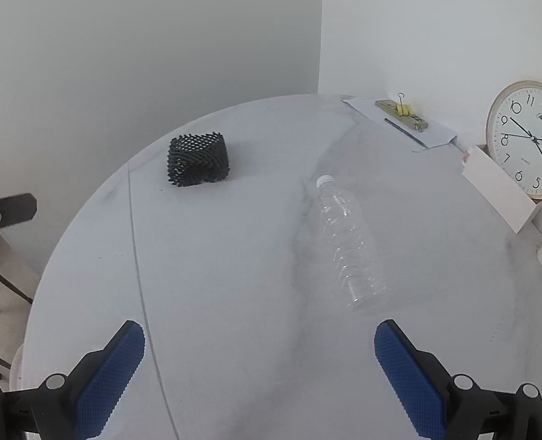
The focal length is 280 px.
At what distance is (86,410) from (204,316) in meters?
0.287

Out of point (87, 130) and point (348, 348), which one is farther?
point (87, 130)

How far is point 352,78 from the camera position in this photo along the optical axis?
944mm

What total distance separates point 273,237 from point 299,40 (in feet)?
3.167

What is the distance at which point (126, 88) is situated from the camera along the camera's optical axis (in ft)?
2.757

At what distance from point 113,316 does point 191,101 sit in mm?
905

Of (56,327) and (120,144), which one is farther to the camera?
(120,144)

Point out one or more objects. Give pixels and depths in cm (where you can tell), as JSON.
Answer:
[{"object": "clear plastic bottle", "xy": [347, 245]}, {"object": "white card", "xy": [495, 192], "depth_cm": 45.3}, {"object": "round clock", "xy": [535, 139]}, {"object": "yellow clip", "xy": [403, 109], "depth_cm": 68.7}]

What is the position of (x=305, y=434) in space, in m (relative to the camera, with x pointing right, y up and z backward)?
(0.040, -0.227, -0.233)

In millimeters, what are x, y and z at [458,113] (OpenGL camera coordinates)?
(501, 298, -590)

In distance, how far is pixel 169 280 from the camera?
36.7cm

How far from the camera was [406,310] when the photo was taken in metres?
0.332

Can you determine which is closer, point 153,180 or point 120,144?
point 153,180

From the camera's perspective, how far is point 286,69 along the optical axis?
41.72 inches

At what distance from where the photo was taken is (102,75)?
0.760 metres

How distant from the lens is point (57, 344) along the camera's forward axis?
28.8 centimetres

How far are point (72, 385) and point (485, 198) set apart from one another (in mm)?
697

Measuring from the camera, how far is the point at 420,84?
26.49 inches
